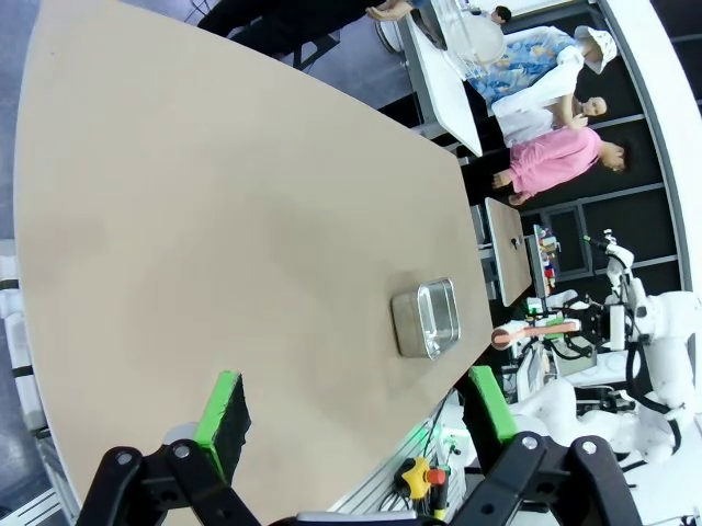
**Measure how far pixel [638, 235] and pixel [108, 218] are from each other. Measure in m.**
Approximately 4.547 metres

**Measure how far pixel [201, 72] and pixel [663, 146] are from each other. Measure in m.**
Approximately 4.407 metres

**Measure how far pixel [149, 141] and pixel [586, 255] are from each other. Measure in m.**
Approximately 4.634 metres

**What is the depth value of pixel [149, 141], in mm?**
Approximately 320 millimetres

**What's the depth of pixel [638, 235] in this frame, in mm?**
Approximately 3436 millimetres

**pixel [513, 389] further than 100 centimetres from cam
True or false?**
True

